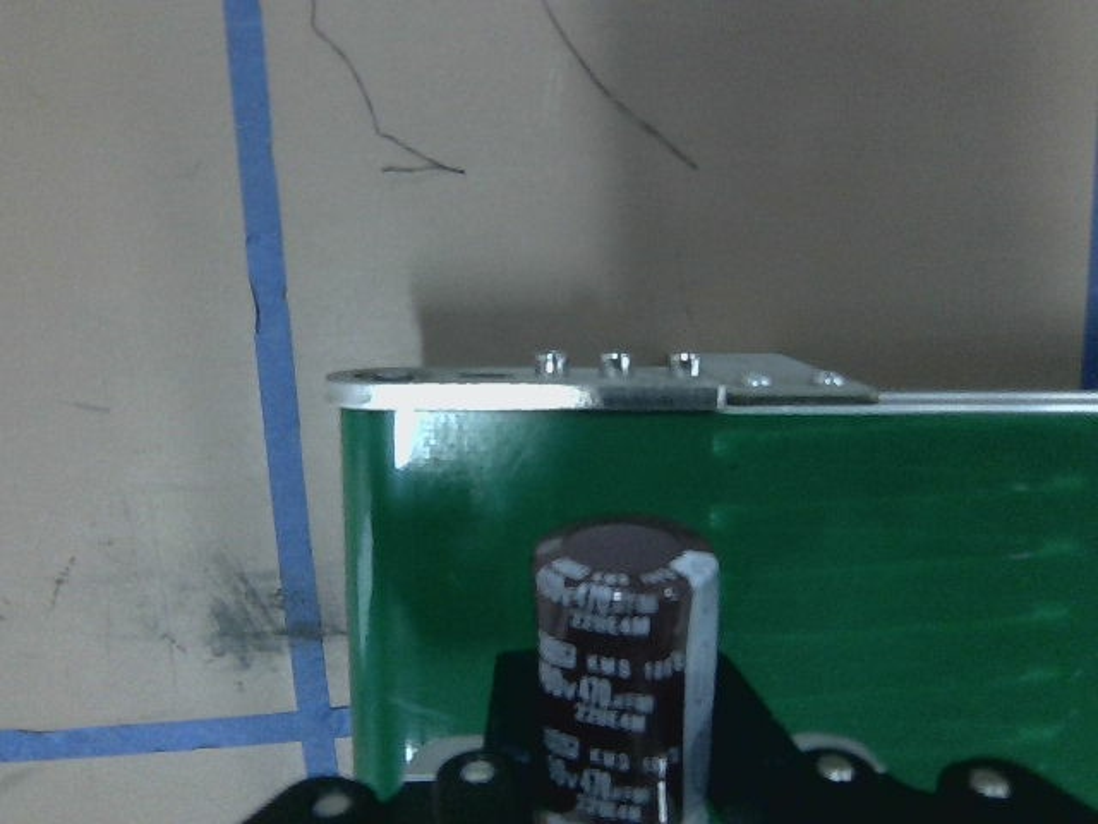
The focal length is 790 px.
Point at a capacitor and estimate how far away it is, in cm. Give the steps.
Pixel: (627, 587)
Endpoints: (539, 671), (714, 671)
Apparent size = 714 - 539 = 175 px
Real size ≈ 2.9 cm
Depth = focal length · real size / apparent size = 790 · 2.9 / 175 = 13.1 cm
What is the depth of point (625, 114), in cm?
22.2
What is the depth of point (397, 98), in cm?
21.8
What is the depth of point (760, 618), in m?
0.176
